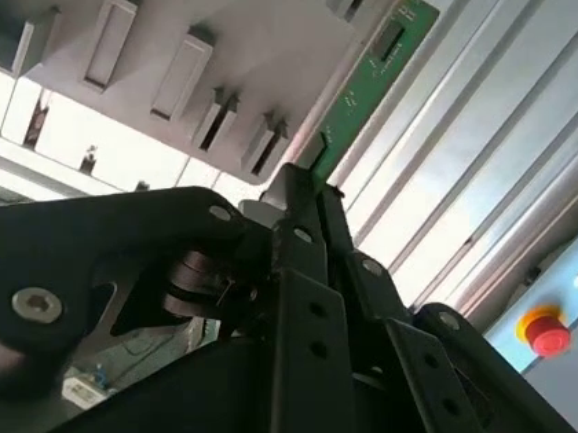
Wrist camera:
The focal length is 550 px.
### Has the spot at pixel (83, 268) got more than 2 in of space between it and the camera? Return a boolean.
True

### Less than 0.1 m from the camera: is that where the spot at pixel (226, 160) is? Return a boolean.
False

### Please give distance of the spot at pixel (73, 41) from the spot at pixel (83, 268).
About 281 mm, straight-line.

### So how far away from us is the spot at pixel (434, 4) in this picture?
That's 334 mm.

